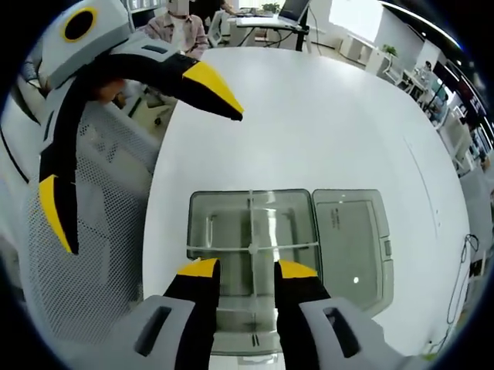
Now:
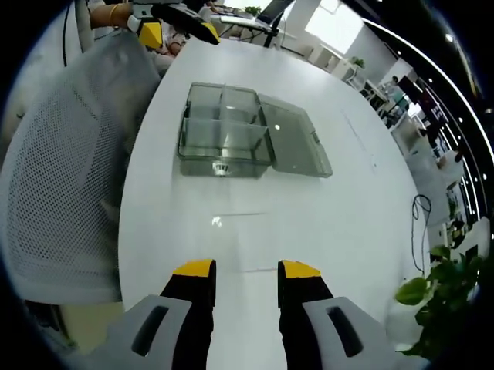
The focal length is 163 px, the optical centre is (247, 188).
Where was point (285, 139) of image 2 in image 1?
[347, 276]
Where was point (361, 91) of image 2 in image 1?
[400, 83]
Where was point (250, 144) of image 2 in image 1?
hidden
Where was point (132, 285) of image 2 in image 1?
out of view
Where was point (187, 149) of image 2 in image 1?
hidden
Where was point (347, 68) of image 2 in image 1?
[382, 58]
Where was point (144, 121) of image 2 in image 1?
[148, 242]
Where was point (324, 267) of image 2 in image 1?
out of view
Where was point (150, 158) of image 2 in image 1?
hidden
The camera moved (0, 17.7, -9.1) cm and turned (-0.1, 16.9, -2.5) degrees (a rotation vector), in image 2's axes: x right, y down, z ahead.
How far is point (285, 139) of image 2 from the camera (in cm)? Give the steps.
Same point in image 1: (347, 276)
Lens distortion: too large to triangulate
Depth by eye ≈ 25.0 cm
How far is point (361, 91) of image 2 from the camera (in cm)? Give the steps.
Same point in image 1: (400, 83)
Lens distortion: too large to triangulate
Depth by eye ≈ 226.2 cm
